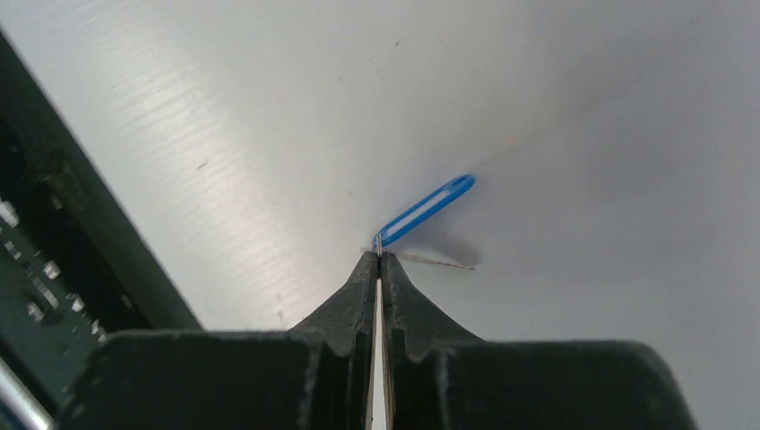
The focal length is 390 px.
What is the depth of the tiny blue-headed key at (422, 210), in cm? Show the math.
Real span ≈ 5.3 cm
Edges: (373, 245), (473, 175)
Span in pixels = sqrt((473 - 373)^2 + (245 - 175)^2) = 122 px
Depth = focal length * real span / span in pixels = 390 * 5.3 / 122 = 16.9 cm
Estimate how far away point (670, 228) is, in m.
0.177
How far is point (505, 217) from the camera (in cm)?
17.2
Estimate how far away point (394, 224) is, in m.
0.169
